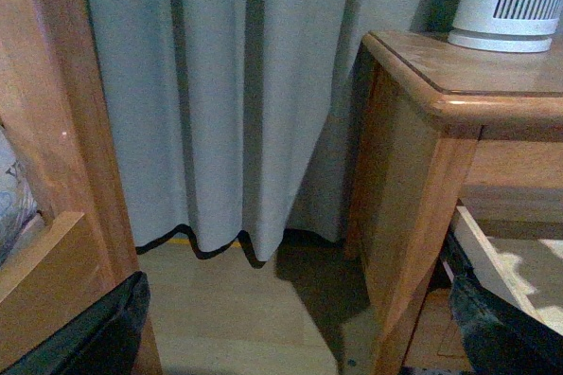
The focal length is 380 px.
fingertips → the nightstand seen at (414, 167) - 35.9 cm.
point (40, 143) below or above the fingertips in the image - Above.
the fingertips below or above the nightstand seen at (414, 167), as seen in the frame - Below.
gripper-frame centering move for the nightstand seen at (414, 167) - Right: 15.9 cm, down: 9.9 cm.
